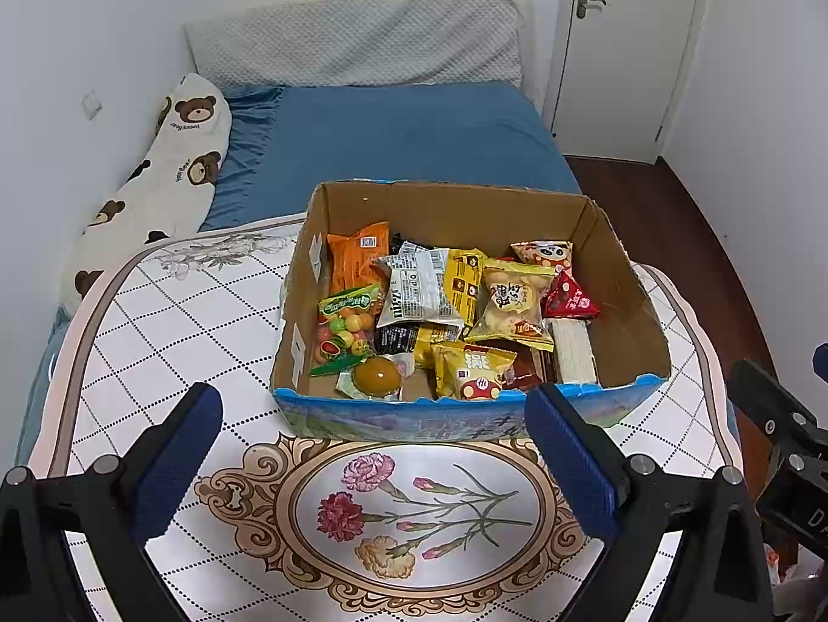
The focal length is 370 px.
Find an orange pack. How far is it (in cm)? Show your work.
Position in the image: (354, 256)
Edges: (331, 264), (388, 250)
Apparent size = sqrt((388 - 331)^2 + (264 - 250)^2) = 59 px
Physical size: about 6.3 cm
Distance from the camera = focal length * physical size / apparent size = 370 * 6.3 / 59 = 39.5 cm
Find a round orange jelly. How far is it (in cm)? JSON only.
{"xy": [377, 376], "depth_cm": 32.7}
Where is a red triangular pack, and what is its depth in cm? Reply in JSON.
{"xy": [565, 299], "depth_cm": 35.7}
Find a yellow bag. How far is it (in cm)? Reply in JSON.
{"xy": [514, 299], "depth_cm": 35.2}
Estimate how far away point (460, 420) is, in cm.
25.4
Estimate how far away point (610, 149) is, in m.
1.716
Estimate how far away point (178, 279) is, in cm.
41.6
